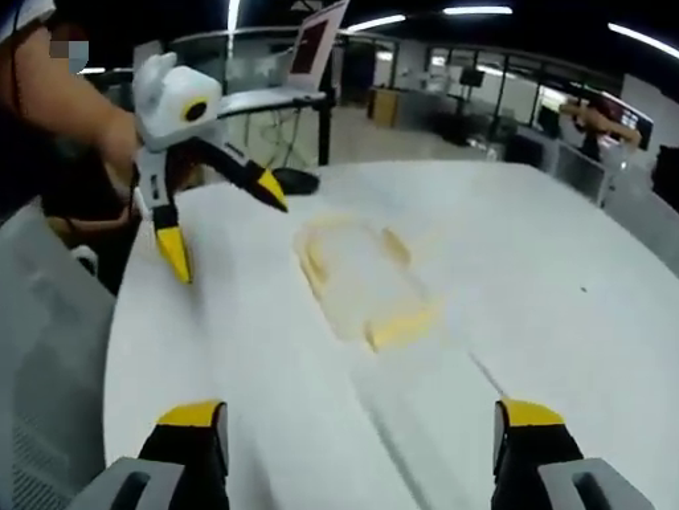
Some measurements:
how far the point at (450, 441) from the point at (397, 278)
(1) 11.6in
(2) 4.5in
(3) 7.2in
(3)
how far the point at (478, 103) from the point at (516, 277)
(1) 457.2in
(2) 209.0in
(2)
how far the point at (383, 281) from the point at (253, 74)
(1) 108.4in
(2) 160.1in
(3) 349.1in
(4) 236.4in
(4)
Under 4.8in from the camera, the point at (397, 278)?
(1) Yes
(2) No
(2)
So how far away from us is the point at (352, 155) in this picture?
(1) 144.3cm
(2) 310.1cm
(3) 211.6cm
(2)
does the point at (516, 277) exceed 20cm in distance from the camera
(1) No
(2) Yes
(2)
